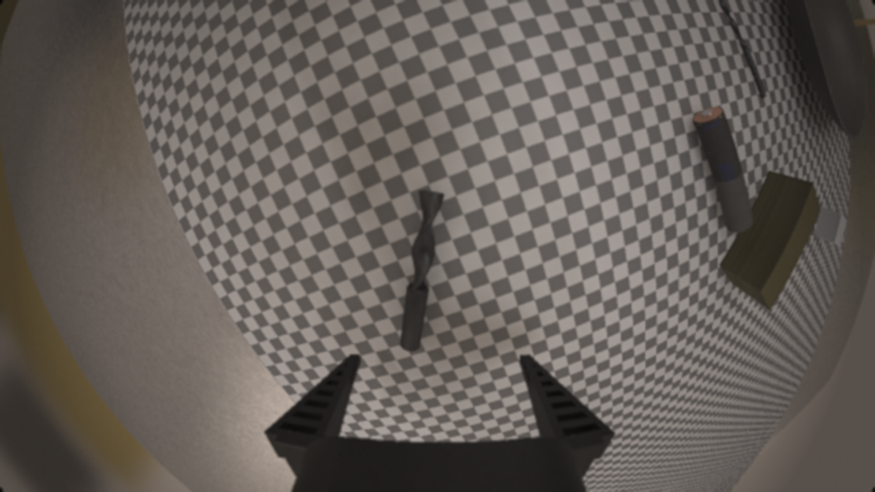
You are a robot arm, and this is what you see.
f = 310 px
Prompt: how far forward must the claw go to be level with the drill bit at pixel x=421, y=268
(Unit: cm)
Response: 1.3 centimetres

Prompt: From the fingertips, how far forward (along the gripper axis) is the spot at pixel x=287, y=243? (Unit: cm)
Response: 2.2 centimetres

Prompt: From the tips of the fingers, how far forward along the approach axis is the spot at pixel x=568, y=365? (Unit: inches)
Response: 0.8 inches

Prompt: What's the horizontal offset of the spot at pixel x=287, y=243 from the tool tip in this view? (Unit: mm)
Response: 71 millimetres to the left

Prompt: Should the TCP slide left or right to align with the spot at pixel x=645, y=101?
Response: right

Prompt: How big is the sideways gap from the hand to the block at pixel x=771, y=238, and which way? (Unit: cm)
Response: 18.3 centimetres to the right

